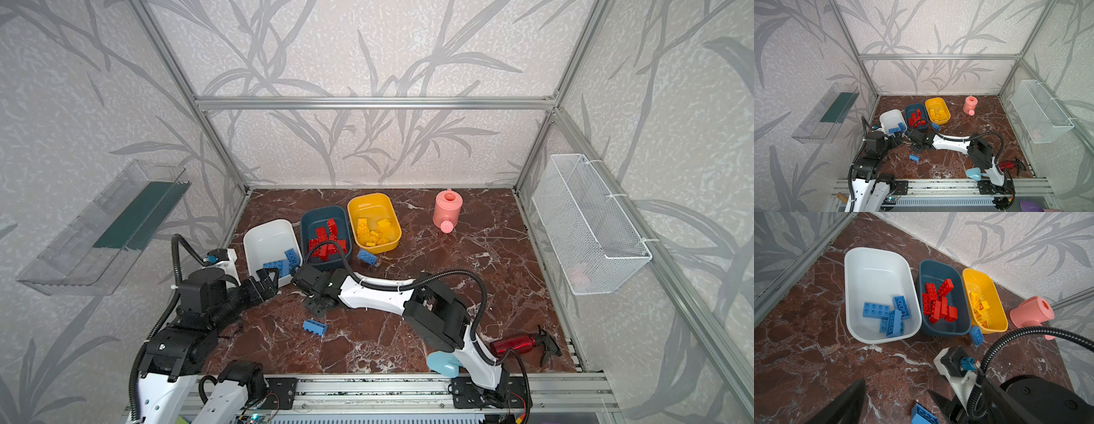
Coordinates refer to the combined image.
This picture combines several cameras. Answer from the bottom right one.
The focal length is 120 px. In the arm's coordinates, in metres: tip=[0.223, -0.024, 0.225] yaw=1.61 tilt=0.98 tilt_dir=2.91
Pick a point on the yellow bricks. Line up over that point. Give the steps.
Yellow bricks: at (977, 303)
Going straight down, the gripper lands at: (886, 383)
Gap right in the image ≈ 0.283 m
Gap up in the image ≈ 0.237 m
Image right, in the arm's axes = (cos(yaw), sin(yaw)) = (cos(1.61), sin(1.61)) = (-0.039, 0.999)
Image up, in the arm's axes = (-sin(yaw), cos(yaw)) = (-0.999, -0.039)
Move = gap right × image right + gap up × image up = 0.283 × (-0.039, 0.999) + 0.237 × (-0.999, -0.039) = (-0.248, 0.273) m
Target = tip + move = (0.223, -0.024) + (-0.248, 0.273) = (-0.025, 0.249) m
Length of the move = √((-0.248)² + 0.273²) = 0.369 m
Lined up before the move (within 0.02 m)? 0.369 ≥ 0.02, so no
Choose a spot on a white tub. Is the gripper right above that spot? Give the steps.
White tub: at (873, 272)
Going straight down, the gripper lands at: (886, 383)
Gap right in the image ≈ -0.077 m
Gap up in the image ≈ 0.287 m
Image right, in the arm's axes = (cos(yaw), sin(yaw)) = (cos(1.61), sin(1.61)) = (-0.039, 0.999)
Image up, in the arm's axes = (-sin(yaw), cos(yaw)) = (-0.999, -0.039)
Move = gap right × image right + gap up × image up = -0.077 × (-0.039, 0.999) + 0.287 × (-0.999, -0.039) = (-0.284, -0.088) m
Target = tip + move = (0.223, -0.024) + (-0.284, -0.088) = (-0.061, -0.112) m
Length of the move = √((-0.284)² + (-0.088)²) = 0.297 m
Lined up (within 0.02 m)? 0.297 ≥ 0.02, so no
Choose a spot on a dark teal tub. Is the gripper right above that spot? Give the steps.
Dark teal tub: at (937, 270)
Going straight down, the gripper lands at: (886, 383)
Gap right in the image ≈ 0.137 m
Gap up in the image ≈ 0.348 m
Image right, in the arm's axes = (cos(yaw), sin(yaw)) = (cos(1.61), sin(1.61)) = (-0.039, 0.999)
Image up, in the arm's axes = (-sin(yaw), cos(yaw)) = (-0.999, -0.039)
Move = gap right × image right + gap up × image up = 0.137 × (-0.039, 0.999) + 0.348 × (-0.999, -0.039) = (-0.353, 0.123) m
Target = tip + move = (0.223, -0.024) + (-0.353, 0.123) = (-0.130, 0.099) m
Length of the move = √((-0.353)² + 0.123²) = 0.374 m
Lined up (within 0.02 m)? 0.374 ≥ 0.02, so no
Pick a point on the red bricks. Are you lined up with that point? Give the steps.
Red bricks: at (937, 305)
Going straight down, the gripper lands at: (886, 383)
Gap right in the image ≈ 0.129 m
Gap up in the image ≈ 0.206 m
Image right, in the arm's axes = (cos(yaw), sin(yaw)) = (cos(1.61), sin(1.61)) = (-0.039, 0.999)
Image up, in the arm's axes = (-sin(yaw), cos(yaw)) = (-0.999, -0.039)
Move = gap right × image right + gap up × image up = 0.129 × (-0.039, 0.999) + 0.206 × (-0.999, -0.039) = (-0.211, 0.121) m
Target = tip + move = (0.223, -0.024) + (-0.211, 0.121) = (0.012, 0.097) m
Length of the move = √((-0.211)² + 0.121²) = 0.243 m
Lined up (within 0.02 m)? 0.243 ≥ 0.02, so no
